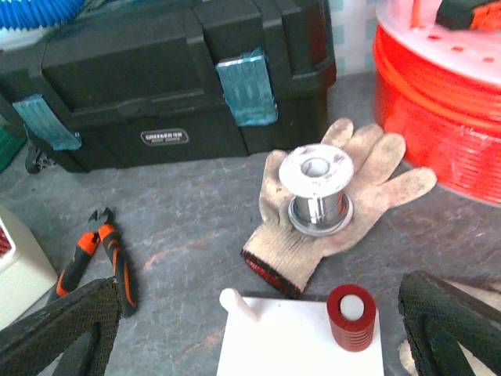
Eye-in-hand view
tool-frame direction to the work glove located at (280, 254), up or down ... Down
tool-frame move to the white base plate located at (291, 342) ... 3.0 cm right, then 13.7 cm down, then 8.2 cm forward
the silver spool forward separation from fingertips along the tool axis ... 17.3 cm
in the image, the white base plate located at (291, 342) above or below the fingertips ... Below
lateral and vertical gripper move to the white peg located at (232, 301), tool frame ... 1.3 cm left, then 8.8 cm down
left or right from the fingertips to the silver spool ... Right
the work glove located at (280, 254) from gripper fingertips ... 18.7 cm
